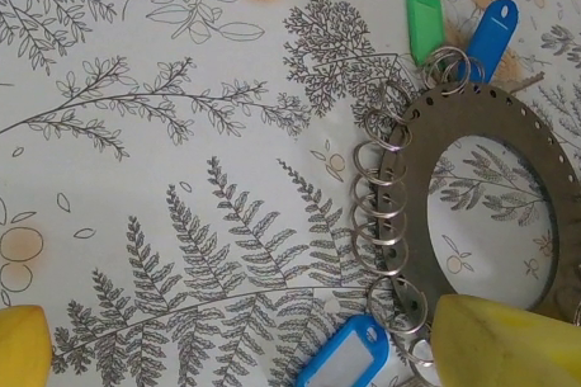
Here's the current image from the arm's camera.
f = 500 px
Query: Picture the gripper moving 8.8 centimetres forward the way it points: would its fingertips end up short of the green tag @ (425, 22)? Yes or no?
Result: yes
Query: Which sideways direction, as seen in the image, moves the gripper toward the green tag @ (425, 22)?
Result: right
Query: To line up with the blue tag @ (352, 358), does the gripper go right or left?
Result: right
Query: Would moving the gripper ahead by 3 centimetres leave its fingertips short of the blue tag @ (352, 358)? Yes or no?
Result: yes
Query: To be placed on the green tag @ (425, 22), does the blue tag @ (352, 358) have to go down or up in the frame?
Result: up
